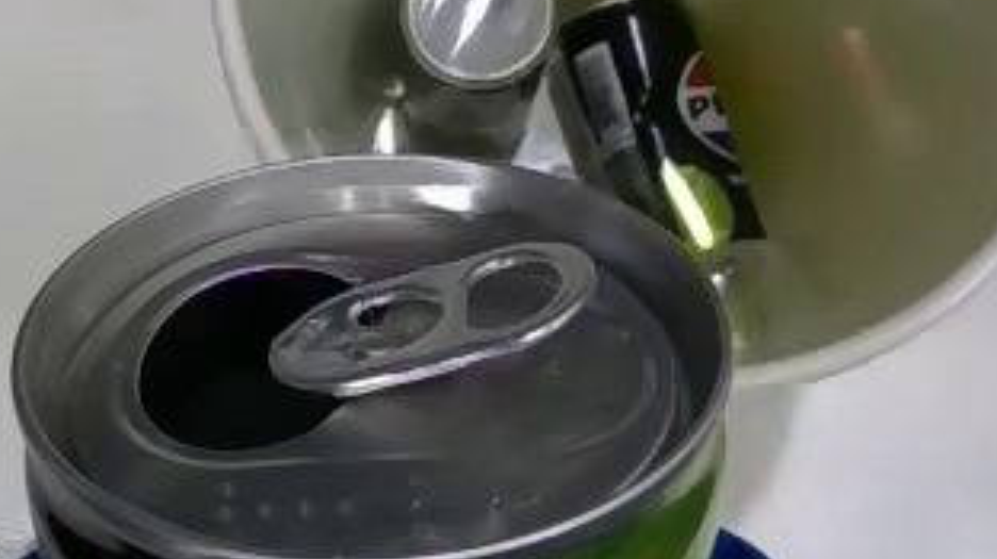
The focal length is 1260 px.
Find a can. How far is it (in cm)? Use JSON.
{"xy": [647, 97], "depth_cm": 44.6}
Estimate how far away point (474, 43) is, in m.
0.436
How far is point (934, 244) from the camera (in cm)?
31.9
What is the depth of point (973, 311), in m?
0.489
